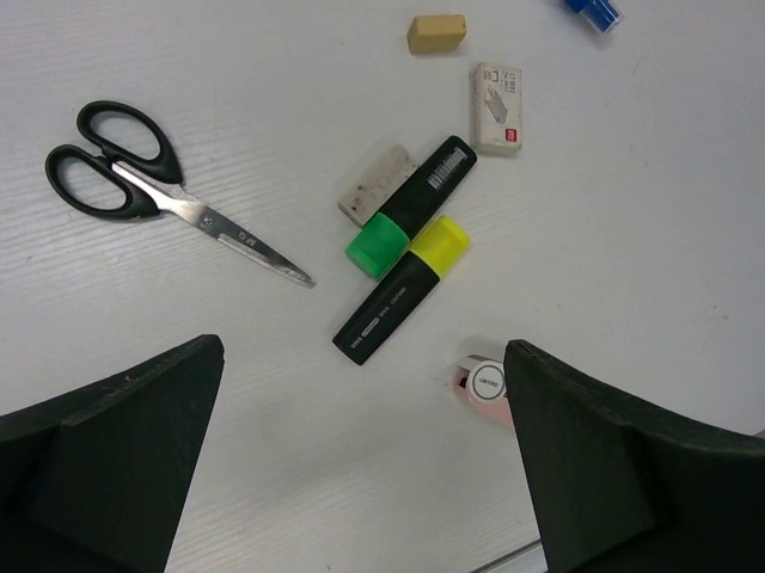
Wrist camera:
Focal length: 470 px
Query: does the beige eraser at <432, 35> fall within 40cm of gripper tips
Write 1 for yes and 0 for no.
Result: 1
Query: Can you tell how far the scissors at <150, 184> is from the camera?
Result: 26.1cm
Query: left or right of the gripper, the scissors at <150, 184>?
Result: left
